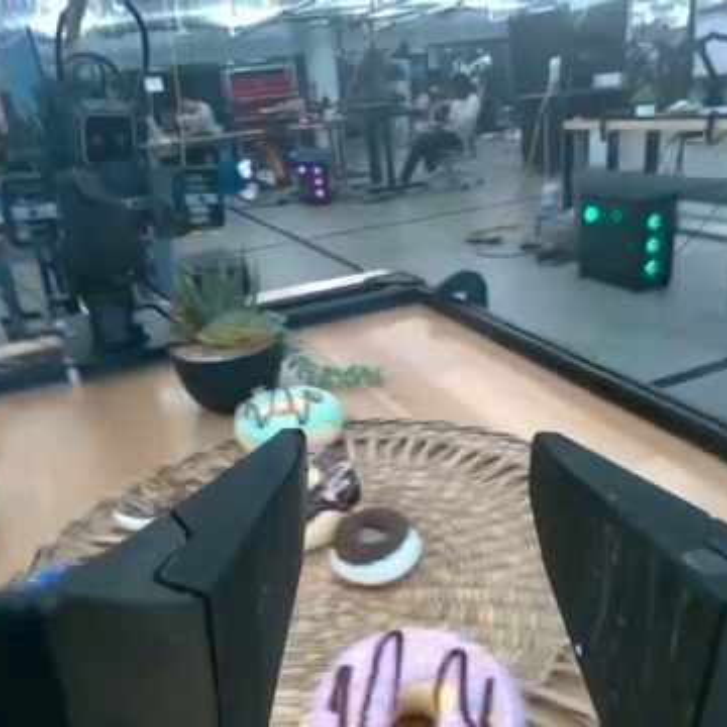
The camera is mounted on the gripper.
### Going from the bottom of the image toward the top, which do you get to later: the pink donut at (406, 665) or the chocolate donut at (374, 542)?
the chocolate donut

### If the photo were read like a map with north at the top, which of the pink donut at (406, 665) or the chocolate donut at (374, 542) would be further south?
the pink donut

